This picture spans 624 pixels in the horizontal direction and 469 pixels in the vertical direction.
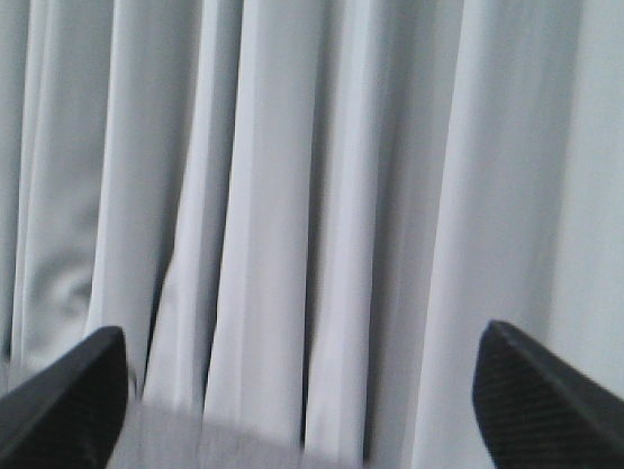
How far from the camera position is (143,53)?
2.044ft

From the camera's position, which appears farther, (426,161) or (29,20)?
(29,20)

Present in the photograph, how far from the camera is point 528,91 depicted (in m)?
0.49

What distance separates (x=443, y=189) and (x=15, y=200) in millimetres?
566

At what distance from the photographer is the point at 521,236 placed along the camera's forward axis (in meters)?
0.51

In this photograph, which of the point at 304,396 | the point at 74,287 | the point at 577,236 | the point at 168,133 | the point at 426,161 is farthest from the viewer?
the point at 74,287

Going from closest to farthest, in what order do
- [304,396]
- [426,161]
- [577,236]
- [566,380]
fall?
1. [566,380]
2. [577,236]
3. [426,161]
4. [304,396]

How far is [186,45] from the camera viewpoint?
65.2 cm

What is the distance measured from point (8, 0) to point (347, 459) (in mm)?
688

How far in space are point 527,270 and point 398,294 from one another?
12.5 centimetres

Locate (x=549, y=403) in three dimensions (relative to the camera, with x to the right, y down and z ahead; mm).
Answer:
(38, 27, 91)

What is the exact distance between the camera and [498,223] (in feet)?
1.66

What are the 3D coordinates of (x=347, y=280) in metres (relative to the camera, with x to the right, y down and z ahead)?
(0.036, 0.046, 0.556)

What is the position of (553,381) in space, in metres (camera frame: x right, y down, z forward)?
(0.039, 0.024, 0.091)

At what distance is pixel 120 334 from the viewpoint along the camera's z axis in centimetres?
11.2

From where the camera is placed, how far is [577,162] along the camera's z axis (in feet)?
1.64

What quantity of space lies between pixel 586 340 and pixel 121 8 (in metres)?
0.58

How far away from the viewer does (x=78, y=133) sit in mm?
688

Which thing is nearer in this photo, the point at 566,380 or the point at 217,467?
the point at 566,380

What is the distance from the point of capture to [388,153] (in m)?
0.55

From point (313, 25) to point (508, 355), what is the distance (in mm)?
528

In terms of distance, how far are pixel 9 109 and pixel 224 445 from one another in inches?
20.03

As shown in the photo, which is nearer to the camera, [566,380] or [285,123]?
[566,380]
